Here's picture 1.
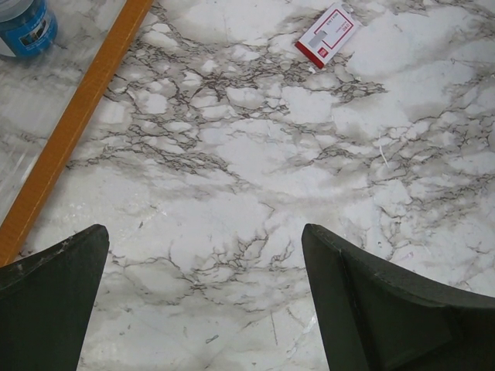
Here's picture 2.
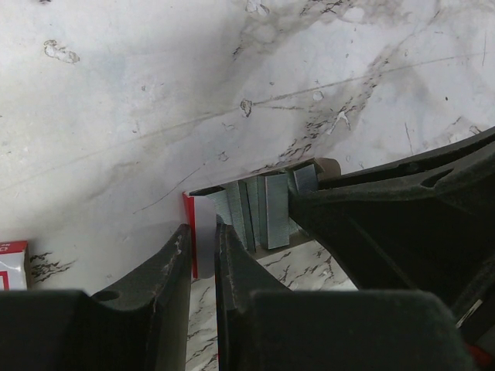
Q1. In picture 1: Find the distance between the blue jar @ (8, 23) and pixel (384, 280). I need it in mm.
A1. 297 millimeters.

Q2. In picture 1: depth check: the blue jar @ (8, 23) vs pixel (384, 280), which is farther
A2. The blue jar @ (8, 23).

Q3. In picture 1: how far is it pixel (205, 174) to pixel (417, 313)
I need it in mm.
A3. 266 millimeters.

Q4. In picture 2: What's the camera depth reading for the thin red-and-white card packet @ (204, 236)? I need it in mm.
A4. 151 millimeters.

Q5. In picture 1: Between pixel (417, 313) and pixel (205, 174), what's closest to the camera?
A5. Pixel (417, 313).

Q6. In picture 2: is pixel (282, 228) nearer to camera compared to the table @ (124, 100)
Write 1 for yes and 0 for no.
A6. 0

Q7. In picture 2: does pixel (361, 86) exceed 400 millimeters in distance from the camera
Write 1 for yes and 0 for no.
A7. 0

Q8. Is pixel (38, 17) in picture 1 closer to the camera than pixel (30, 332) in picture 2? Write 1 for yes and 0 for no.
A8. 0

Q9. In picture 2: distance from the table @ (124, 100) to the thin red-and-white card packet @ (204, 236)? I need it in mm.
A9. 67 millimeters.

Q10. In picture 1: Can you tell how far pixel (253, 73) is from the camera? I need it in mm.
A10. 351 millimeters.

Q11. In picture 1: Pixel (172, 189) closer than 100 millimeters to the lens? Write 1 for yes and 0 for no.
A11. 0

